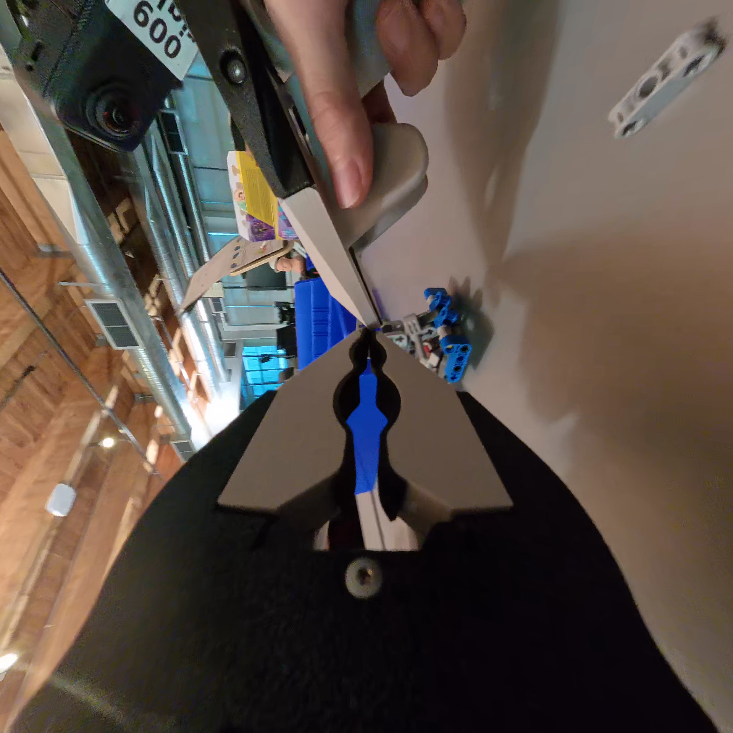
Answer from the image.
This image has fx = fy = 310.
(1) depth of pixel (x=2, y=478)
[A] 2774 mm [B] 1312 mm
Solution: [A]
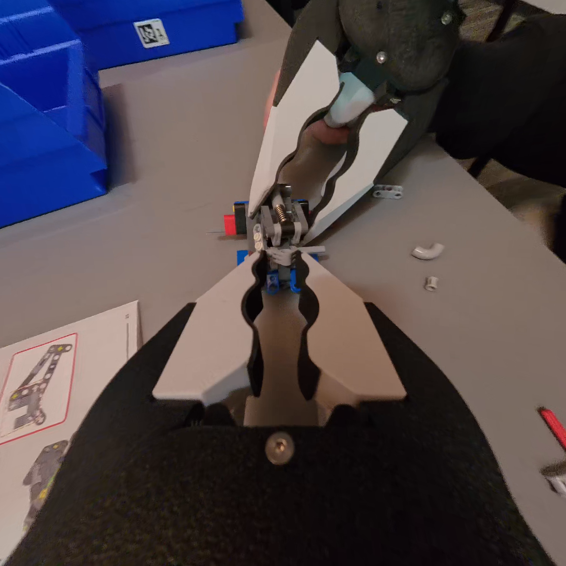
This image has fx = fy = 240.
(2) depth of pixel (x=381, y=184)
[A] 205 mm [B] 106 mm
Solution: [A]
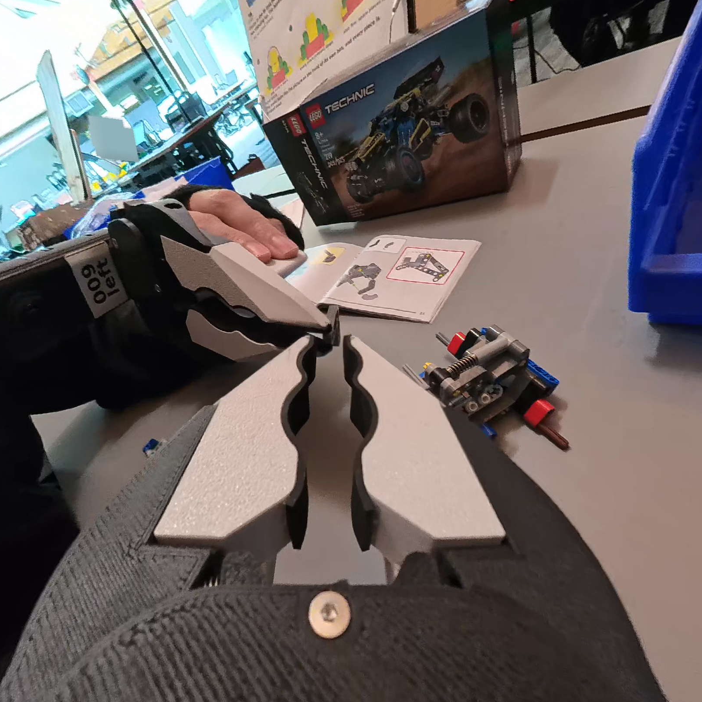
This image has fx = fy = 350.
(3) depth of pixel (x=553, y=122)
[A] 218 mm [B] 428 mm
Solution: [B]
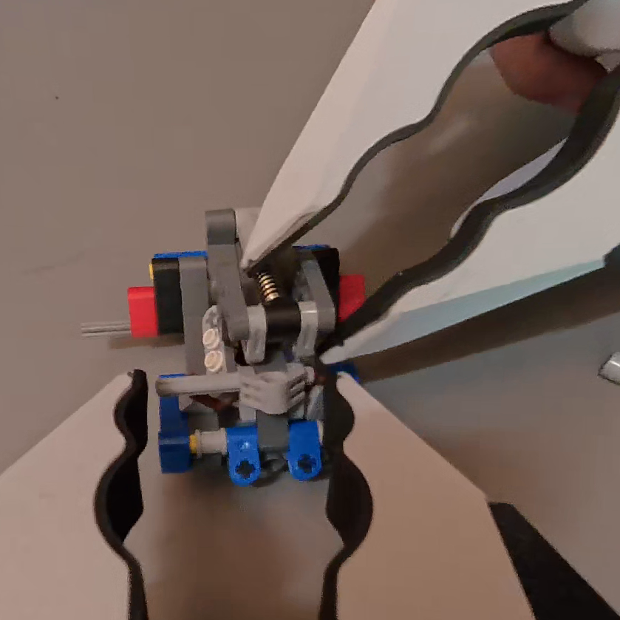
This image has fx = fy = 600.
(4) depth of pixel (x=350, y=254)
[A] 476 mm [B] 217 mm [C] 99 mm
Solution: [B]
